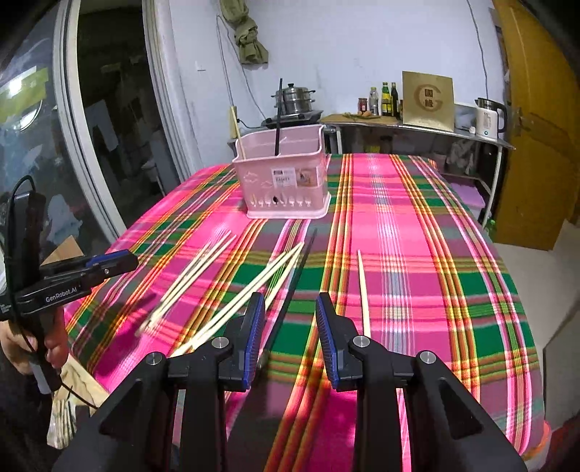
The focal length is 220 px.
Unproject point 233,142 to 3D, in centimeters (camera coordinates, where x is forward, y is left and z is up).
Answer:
(138.0, 37.6, 68.7)

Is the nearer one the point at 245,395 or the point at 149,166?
the point at 245,395

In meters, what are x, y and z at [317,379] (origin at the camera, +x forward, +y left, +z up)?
(0.164, -0.024, -0.116)

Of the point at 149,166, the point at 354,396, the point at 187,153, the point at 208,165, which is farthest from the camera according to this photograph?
the point at 149,166

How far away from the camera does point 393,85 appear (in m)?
1.108

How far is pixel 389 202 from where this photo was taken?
371mm

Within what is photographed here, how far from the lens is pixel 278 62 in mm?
1316

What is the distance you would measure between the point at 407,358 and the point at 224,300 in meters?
0.224

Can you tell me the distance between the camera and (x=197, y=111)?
1095 millimetres

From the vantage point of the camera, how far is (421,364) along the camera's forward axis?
6.1 centimetres

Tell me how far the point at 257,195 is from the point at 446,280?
0.314 m

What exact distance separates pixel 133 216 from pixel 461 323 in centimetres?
294.1

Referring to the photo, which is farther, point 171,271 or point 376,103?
point 376,103

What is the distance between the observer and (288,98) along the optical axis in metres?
1.222

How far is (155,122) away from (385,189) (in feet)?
9.520

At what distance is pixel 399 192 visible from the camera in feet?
1.294

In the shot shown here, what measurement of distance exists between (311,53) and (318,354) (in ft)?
5.930

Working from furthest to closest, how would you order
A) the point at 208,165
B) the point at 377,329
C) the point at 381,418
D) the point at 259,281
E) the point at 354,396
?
the point at 208,165, the point at 259,281, the point at 377,329, the point at 354,396, the point at 381,418

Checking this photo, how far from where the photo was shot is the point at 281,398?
0.154 m

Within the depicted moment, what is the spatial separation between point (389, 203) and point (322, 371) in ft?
1.008

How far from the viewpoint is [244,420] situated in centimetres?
14.0

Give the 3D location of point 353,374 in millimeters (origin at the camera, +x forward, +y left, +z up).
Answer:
(65, -23, -45)

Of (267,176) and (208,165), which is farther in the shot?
(208,165)
